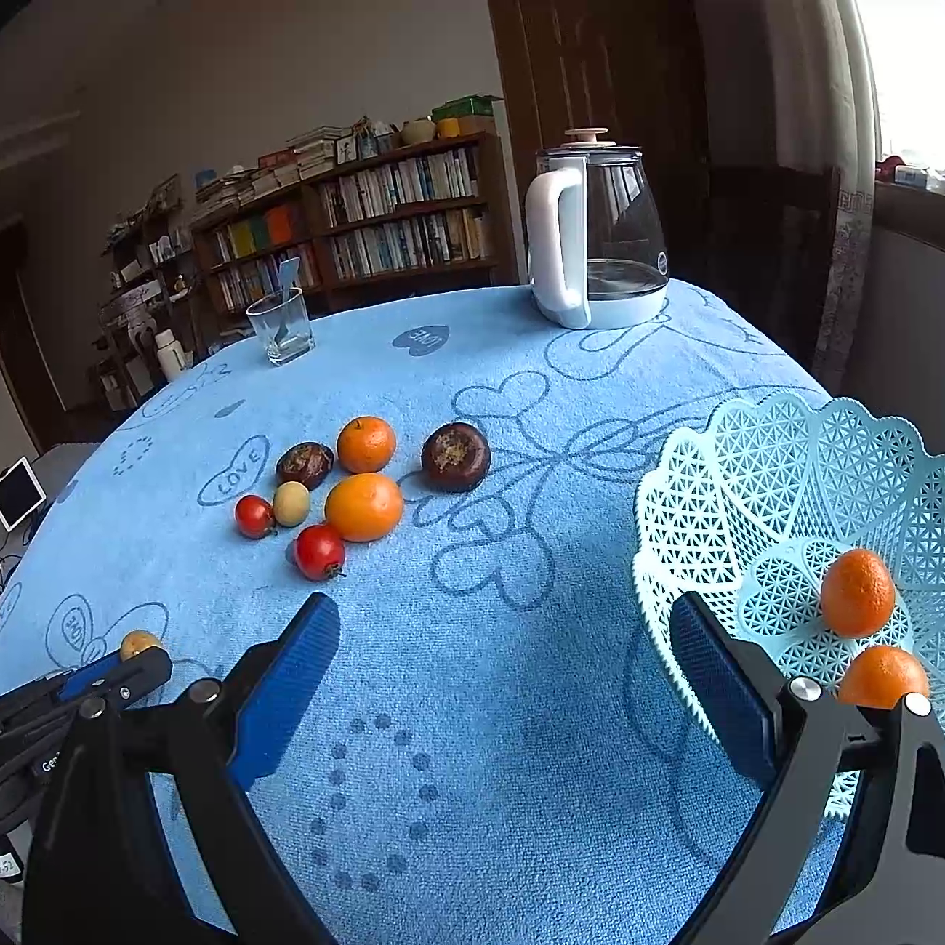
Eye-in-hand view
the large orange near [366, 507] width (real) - 1.6 inches
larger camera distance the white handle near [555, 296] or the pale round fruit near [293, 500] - The white handle
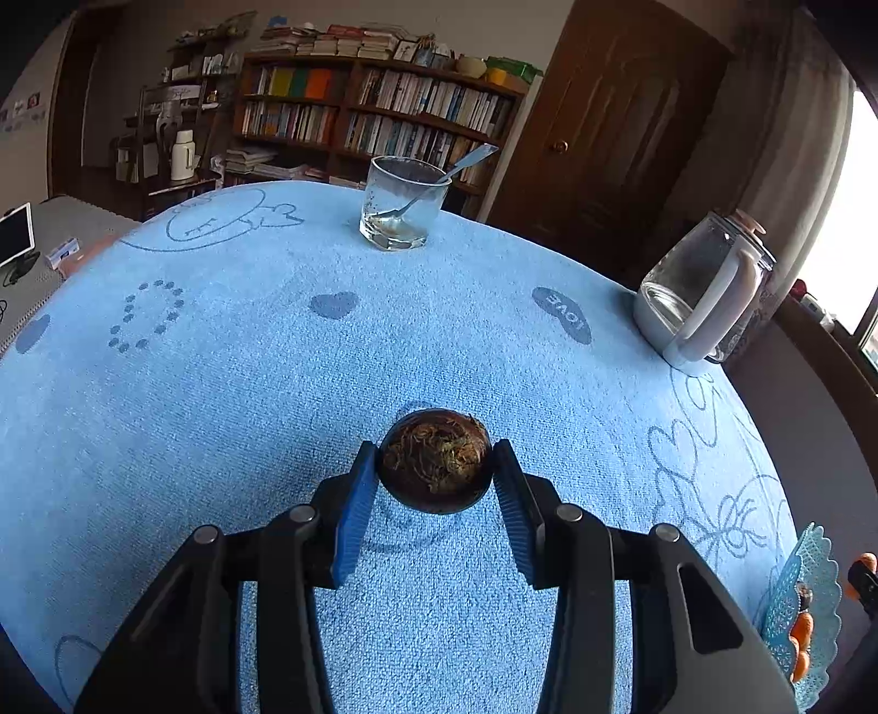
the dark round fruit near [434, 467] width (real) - 1.5 inches
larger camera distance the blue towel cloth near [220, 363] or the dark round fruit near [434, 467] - The blue towel cloth
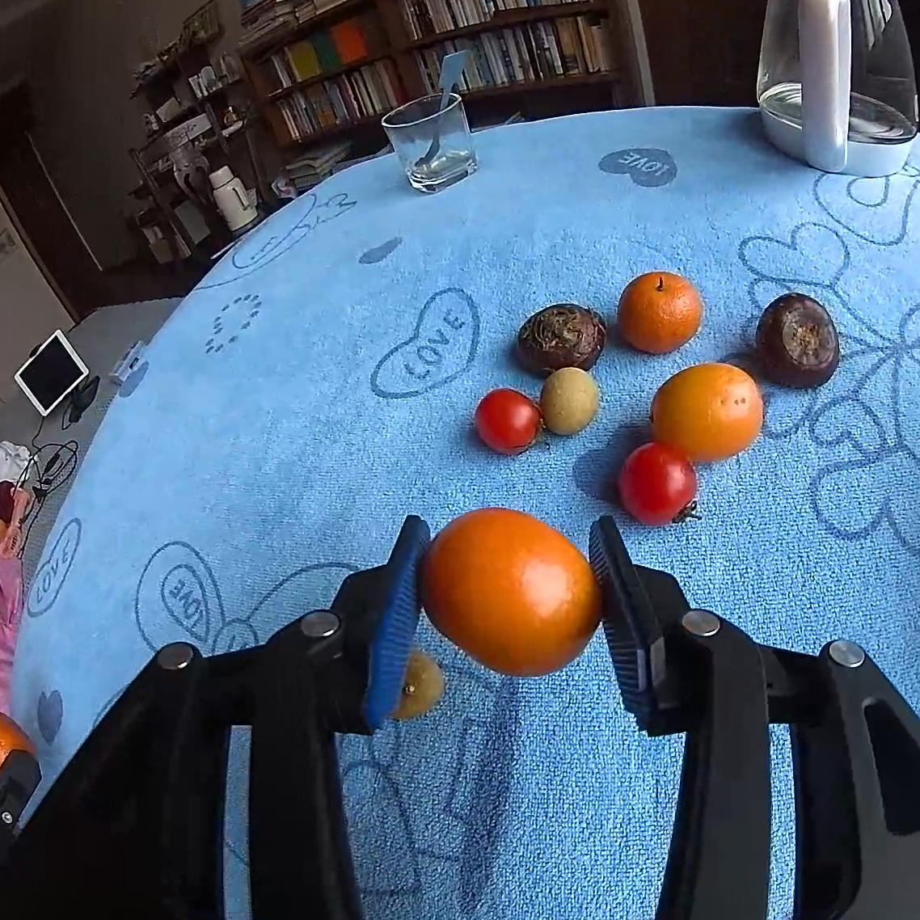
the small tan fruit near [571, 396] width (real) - 1.0 inches
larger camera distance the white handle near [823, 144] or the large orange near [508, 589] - The white handle
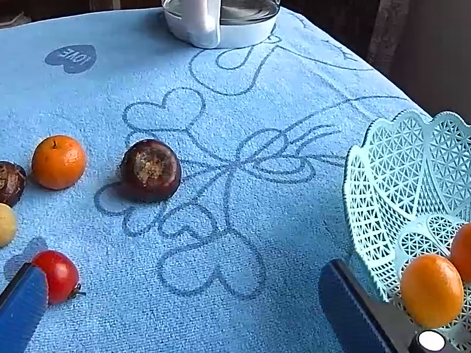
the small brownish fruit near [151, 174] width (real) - 1.6 inches
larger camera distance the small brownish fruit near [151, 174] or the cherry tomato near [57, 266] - The small brownish fruit
